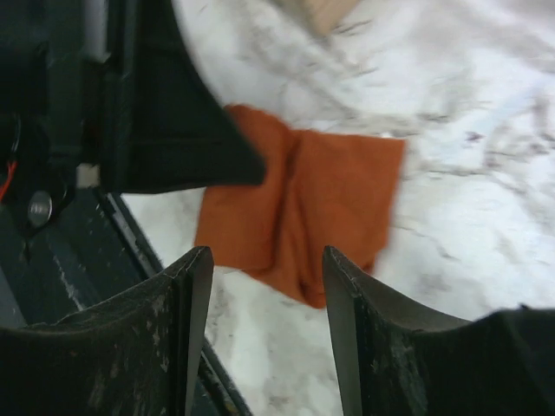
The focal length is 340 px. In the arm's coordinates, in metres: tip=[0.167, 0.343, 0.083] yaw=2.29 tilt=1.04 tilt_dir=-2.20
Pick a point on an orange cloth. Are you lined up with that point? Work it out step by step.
Orange cloth: at (326, 192)
Where the gripper would land if lowered vertically: (304, 255)
Offset right in the image ≈ 0.015 m
Offset up in the image ≈ 0.036 m
Image right, in the arm's axes = (cos(yaw), sin(yaw)) = (cos(2.29), sin(2.29)) = (-0.659, 0.752)
Image up, in the arm's axes = (-sin(yaw), cos(yaw)) = (-0.752, -0.659)
Move = offset right * image right + offset up * image up = 0.015 * (-0.659, 0.752) + 0.036 * (-0.752, -0.659) = (-0.037, -0.012) m
Goal = tip + move = (0.167, 0.343) + (-0.037, -0.012) = (0.130, 0.331) m
Length of the move = sqrt((-0.037)^2 + (-0.012)^2) = 0.039 m
Lined up (within 0.02 m)? 0.039 >= 0.02, so no
